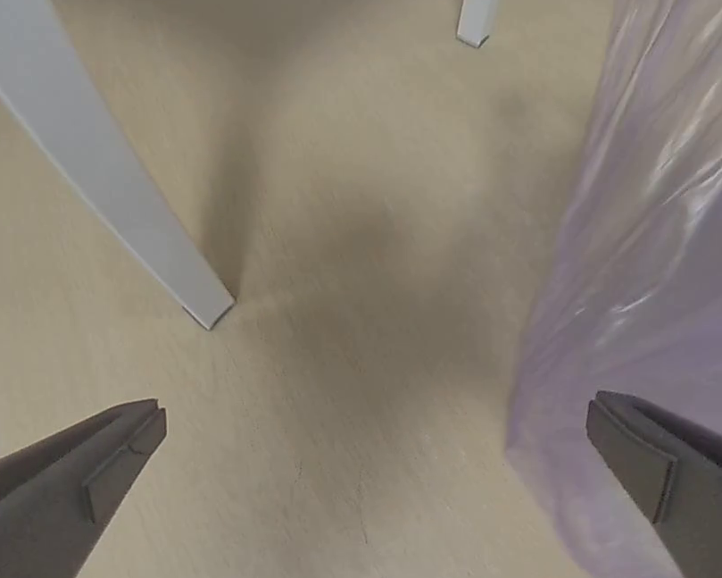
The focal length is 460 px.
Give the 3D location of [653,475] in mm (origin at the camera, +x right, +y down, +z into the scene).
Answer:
(49, 34, 71)

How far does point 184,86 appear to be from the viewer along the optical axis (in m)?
0.36

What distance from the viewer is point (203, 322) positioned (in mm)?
274

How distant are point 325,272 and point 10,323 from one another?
0.742 ft

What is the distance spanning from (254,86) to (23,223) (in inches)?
8.63

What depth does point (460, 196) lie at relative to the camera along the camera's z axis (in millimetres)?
324

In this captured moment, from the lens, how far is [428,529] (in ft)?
0.83

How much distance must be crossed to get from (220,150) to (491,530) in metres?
0.31

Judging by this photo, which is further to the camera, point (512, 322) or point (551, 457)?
point (512, 322)

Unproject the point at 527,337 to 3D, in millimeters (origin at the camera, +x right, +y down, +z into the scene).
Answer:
(105, 33, 290)

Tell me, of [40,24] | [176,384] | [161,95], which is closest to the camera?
[40,24]

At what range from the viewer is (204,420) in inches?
10.58

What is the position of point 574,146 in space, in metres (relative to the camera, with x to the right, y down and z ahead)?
(0.176, -0.111, 0.345)

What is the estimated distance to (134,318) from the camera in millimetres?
288

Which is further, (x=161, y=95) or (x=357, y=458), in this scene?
(x=161, y=95)

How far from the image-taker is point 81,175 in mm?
134

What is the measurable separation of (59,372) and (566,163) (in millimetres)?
394

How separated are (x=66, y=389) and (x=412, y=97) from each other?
334mm

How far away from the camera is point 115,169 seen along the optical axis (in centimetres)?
14.2

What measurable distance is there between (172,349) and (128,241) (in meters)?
0.13

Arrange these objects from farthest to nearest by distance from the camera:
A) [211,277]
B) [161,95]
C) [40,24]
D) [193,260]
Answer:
1. [161,95]
2. [211,277]
3. [193,260]
4. [40,24]

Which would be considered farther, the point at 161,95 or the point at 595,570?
the point at 161,95

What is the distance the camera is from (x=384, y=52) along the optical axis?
14.81 inches
